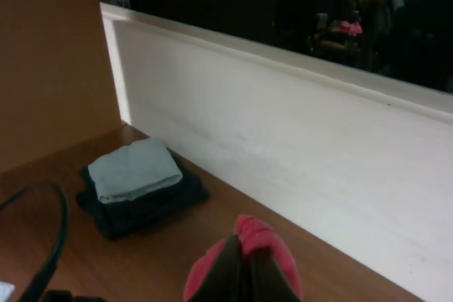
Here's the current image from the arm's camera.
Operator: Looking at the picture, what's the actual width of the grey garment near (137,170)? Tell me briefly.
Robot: Somewhere near 7.6 in.
